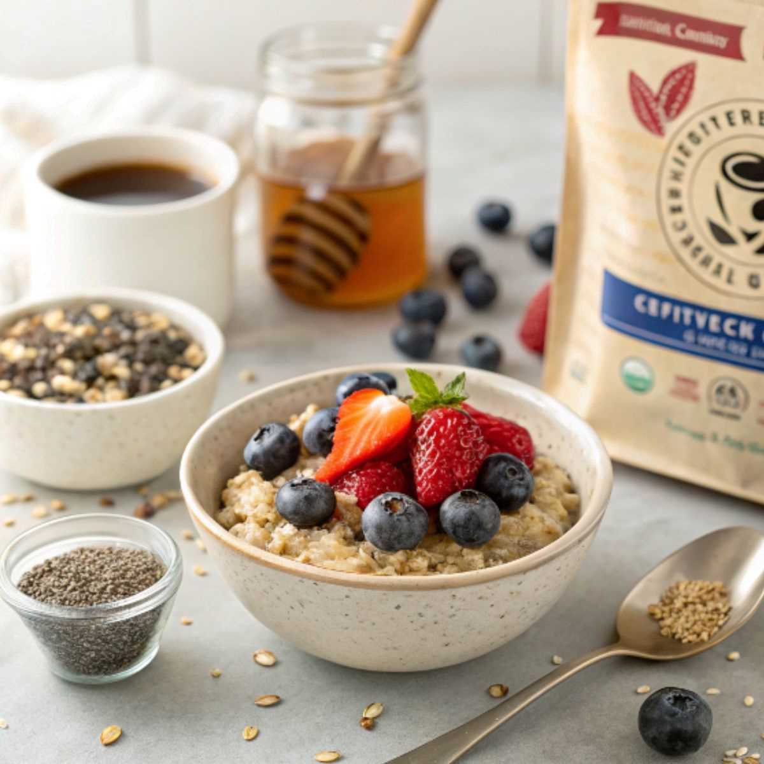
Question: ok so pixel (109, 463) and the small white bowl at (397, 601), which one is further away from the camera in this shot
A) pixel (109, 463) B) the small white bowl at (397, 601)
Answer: A

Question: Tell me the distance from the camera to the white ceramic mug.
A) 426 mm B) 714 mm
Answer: B

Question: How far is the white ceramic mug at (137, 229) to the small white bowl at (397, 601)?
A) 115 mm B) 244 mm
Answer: B

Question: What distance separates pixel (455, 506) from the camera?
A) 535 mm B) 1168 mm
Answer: A

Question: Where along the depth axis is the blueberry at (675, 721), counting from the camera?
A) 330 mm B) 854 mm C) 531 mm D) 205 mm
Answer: C

